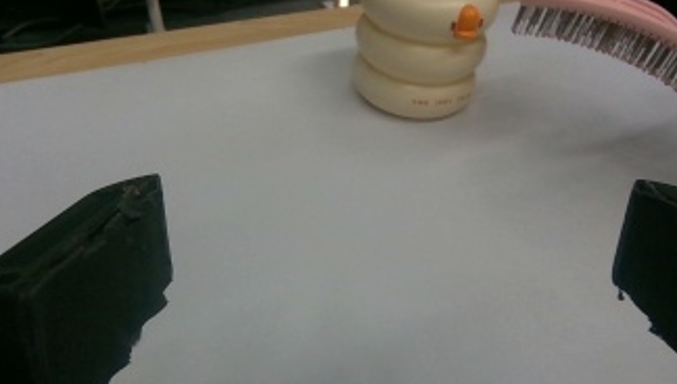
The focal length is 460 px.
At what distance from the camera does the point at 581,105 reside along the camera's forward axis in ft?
1.30

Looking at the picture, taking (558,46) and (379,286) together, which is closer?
(379,286)

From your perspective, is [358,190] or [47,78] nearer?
[358,190]

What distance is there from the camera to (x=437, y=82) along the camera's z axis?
33.3cm

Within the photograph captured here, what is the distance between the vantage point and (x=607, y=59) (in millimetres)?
467

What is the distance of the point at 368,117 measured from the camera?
0.36 meters

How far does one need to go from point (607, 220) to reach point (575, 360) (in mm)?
113

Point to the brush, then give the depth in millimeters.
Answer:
(609,28), 273 millimeters

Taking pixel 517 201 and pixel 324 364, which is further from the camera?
pixel 517 201

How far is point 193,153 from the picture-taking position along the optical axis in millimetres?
314

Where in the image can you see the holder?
[423,34]

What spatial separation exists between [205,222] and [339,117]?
0.14m

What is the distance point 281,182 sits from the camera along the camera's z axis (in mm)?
299

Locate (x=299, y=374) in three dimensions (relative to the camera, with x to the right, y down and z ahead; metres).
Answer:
(-0.017, 0.083, 0.209)

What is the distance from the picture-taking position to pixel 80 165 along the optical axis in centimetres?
29.7

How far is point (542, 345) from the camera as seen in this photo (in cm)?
22.6

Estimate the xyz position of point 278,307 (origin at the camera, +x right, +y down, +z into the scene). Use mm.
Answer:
(-30, 59, 233)

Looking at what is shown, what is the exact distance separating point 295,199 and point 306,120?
0.09 meters

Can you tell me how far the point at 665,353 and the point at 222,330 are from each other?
222mm
